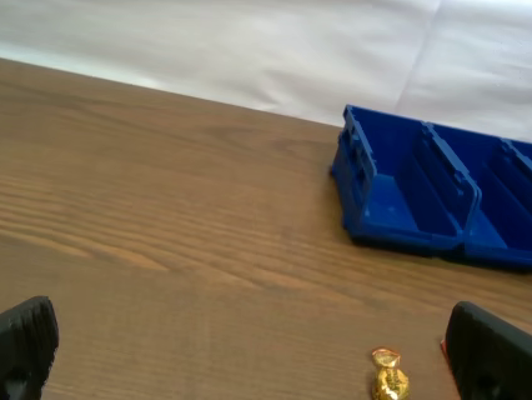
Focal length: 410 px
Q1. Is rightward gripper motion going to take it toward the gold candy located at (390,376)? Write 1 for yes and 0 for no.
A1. 1

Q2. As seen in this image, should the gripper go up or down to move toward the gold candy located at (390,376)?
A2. down

